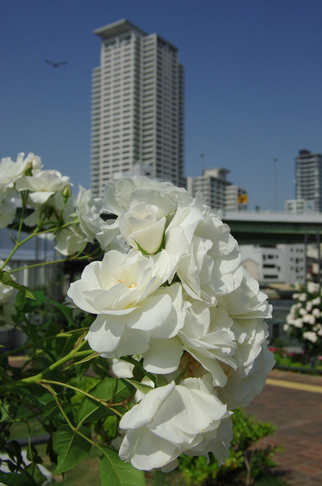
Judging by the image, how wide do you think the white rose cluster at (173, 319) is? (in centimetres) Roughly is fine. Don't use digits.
Fifteen centimetres.
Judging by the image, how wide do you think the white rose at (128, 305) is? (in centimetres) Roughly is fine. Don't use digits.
Nine centimetres.
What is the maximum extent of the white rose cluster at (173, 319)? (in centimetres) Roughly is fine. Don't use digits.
Twenty-four centimetres.
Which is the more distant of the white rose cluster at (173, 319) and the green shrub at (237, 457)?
The green shrub.
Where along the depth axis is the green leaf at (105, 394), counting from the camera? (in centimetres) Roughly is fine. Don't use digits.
Sixty-five centimetres.
